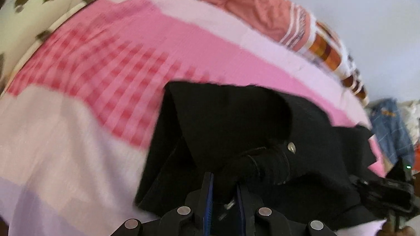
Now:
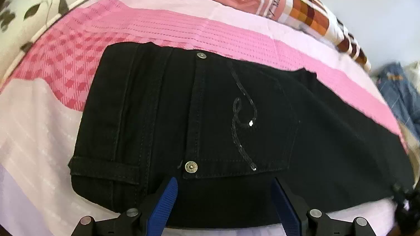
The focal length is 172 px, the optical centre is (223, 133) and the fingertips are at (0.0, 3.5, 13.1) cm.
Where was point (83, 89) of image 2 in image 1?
[131, 117]
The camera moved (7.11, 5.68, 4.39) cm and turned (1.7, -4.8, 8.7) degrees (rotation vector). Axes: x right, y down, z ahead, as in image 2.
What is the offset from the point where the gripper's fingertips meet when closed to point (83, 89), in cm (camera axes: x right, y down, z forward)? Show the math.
Same point in image 1: (131, 117)
Lens distortion: too large to triangulate
Depth by eye ≈ 15.3 cm
Right of the camera ≈ -17.0 cm
Down from the camera ≈ -5.3 cm
Offset = (right, down, depth) - fingertips = (-17.0, -5.3, 15.3) - (0.0, 3.5, 13.1) = (-17.0, -8.8, 2.2) cm
Between the fingers? no
